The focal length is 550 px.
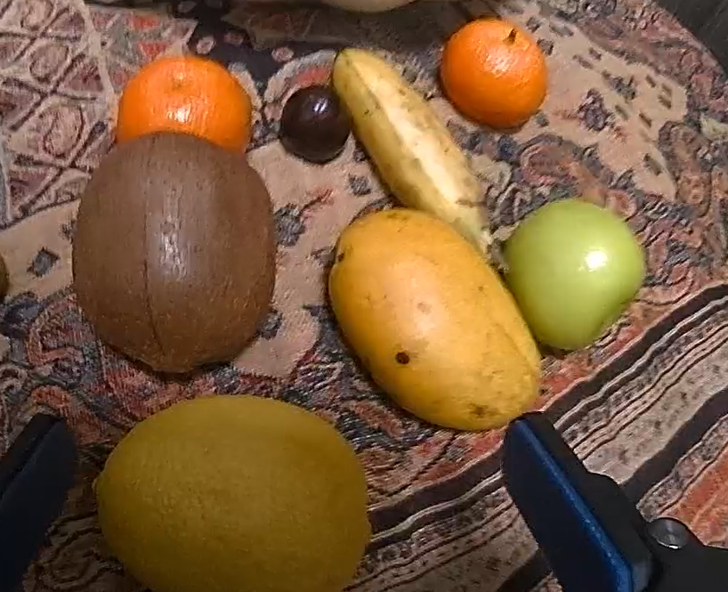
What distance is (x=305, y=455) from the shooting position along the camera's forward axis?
108 millimetres

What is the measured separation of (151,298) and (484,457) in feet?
0.358

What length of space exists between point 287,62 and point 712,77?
28.1 centimetres

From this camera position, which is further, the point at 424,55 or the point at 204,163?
the point at 424,55

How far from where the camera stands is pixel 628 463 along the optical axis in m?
0.175

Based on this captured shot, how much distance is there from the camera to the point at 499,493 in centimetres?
15.9

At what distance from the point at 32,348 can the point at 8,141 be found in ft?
0.281

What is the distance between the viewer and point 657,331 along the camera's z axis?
20.3cm

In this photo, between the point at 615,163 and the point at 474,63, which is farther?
the point at 615,163

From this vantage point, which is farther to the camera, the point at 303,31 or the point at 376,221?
the point at 303,31

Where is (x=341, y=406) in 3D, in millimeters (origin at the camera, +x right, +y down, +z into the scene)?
(-6, 32, 158)

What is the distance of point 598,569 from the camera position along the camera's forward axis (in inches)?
2.91

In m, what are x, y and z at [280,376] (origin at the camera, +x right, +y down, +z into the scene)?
(-0.024, 0.024, 0.158)

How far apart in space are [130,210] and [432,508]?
0.386ft

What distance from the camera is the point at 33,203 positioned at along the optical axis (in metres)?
0.161

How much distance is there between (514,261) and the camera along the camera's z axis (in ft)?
0.566

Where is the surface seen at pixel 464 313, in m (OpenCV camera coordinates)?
(0.027, 0.005, 0.148)

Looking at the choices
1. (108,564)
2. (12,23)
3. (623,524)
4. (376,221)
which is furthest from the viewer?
(12,23)

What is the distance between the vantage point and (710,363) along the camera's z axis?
201 millimetres

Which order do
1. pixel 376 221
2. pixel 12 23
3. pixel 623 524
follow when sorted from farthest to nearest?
pixel 12 23 > pixel 376 221 > pixel 623 524

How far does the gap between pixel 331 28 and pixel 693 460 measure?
240 mm

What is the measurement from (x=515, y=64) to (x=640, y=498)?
0.561 feet

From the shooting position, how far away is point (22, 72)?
18.0 cm
